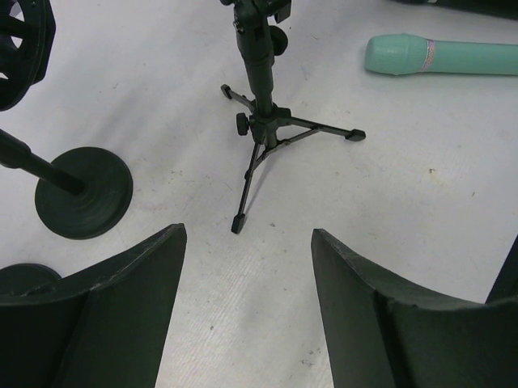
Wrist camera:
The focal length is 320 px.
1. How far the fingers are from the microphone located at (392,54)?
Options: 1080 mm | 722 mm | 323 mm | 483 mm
323 mm
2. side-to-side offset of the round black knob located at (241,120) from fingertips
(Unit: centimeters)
1.4 cm to the left
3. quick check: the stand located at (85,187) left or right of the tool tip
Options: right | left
left
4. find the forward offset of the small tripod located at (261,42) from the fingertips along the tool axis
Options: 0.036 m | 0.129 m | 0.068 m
0.129 m
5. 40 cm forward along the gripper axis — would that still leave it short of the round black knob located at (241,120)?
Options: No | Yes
No
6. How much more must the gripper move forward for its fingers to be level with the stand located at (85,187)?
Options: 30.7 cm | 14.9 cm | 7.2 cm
14.9 cm
